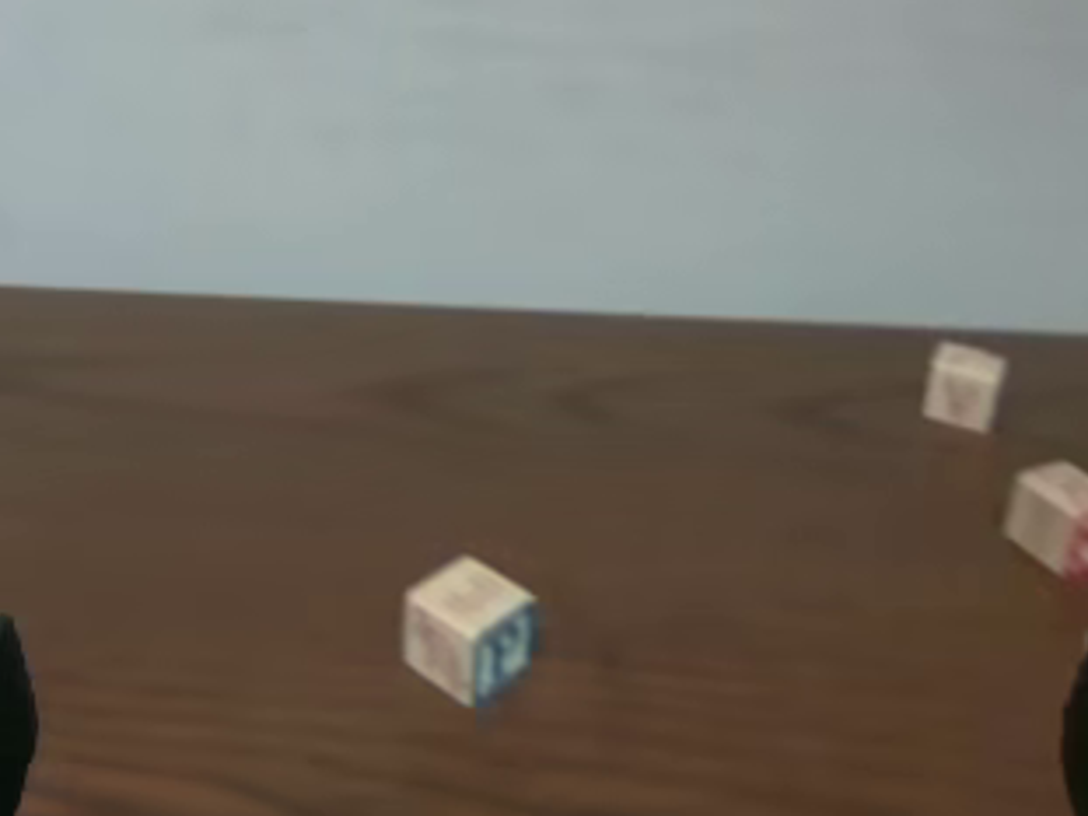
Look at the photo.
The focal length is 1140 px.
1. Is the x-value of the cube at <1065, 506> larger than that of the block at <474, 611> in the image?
yes
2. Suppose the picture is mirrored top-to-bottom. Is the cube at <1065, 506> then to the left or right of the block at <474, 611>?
right
